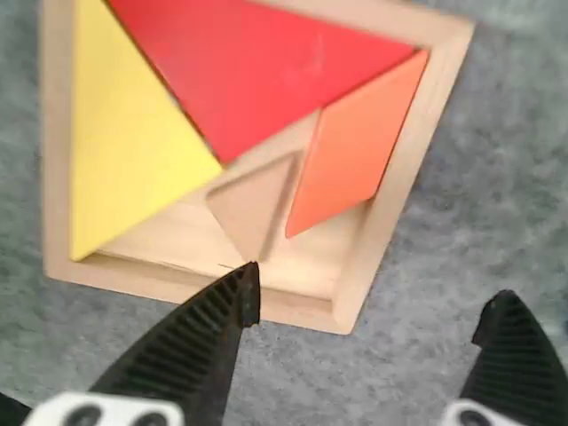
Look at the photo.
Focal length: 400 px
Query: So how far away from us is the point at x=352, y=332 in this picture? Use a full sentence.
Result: Seen from the camera, the point at x=352, y=332 lies at a depth of 0.174m.
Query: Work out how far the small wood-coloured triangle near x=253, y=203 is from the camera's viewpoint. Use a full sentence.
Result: The camera sees the small wood-coloured triangle near x=253, y=203 at a depth of 0.146m.
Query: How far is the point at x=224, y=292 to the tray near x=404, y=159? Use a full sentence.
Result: The distance separating the point at x=224, y=292 and the tray near x=404, y=159 is roughly 0.071m.
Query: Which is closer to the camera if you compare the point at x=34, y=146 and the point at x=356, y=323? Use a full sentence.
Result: Of the two, the point at x=34, y=146 and the point at x=356, y=323, the one nearest the camera is the point at x=34, y=146.
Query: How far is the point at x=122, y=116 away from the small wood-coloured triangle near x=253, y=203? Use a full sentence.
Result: distance from the point at x=122, y=116 to the small wood-coloured triangle near x=253, y=203 is roughly 0.051m
